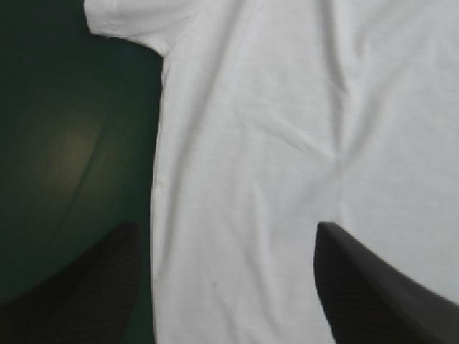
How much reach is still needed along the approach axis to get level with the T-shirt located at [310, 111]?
17.3 cm
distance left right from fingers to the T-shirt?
right 6.6 cm
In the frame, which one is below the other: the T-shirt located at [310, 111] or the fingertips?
the fingertips
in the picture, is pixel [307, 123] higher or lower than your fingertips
higher
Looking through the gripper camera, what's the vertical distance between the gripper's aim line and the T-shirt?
up 0.4 cm
